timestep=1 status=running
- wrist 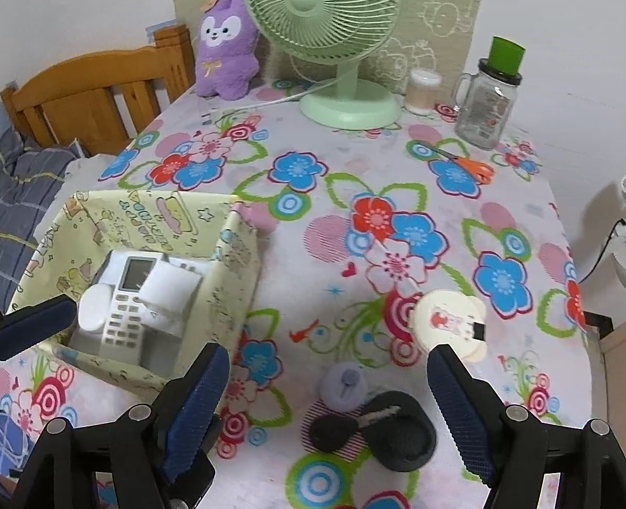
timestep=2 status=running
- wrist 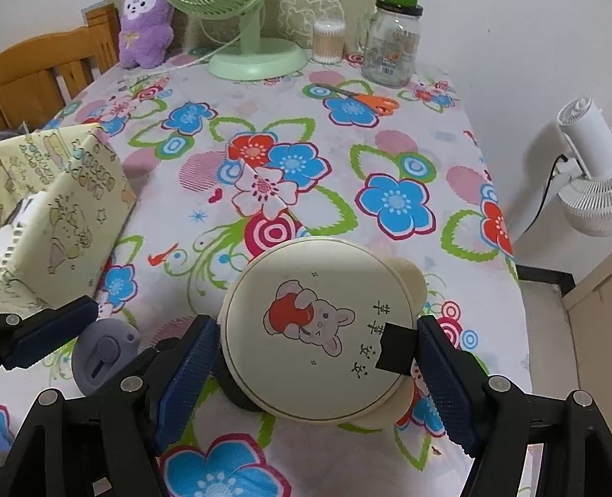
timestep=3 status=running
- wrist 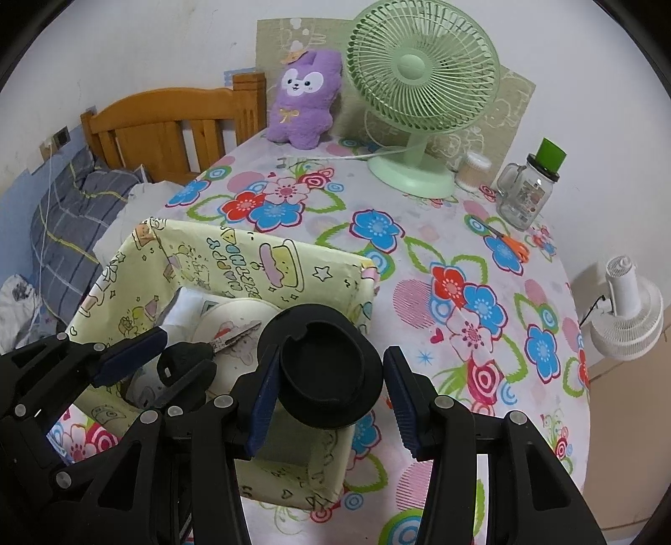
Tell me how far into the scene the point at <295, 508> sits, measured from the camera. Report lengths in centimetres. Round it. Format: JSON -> {"answer_cm": 8}
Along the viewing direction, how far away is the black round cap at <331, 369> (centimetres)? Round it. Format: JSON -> {"answer_cm": 11}
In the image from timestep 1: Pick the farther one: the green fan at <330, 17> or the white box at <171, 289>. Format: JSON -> {"answer": "green fan"}
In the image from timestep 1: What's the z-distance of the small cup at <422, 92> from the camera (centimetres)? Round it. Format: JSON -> {"answer_cm": 46}
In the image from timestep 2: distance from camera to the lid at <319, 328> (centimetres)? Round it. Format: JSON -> {"answer_cm": 11}
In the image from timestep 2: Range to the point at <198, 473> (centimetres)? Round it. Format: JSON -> {"answer_cm": 16}
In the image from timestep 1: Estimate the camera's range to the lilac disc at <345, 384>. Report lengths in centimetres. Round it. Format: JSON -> {"answer_cm": 23}
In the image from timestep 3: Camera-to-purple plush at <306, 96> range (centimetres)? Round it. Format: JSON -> {"answer_cm": 38}
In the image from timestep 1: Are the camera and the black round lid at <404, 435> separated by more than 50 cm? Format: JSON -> {"answer": false}
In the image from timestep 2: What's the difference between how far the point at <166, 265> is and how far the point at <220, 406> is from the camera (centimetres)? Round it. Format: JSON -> {"answer_cm": 6}
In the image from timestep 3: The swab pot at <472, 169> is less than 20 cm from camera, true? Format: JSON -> {"answer": false}
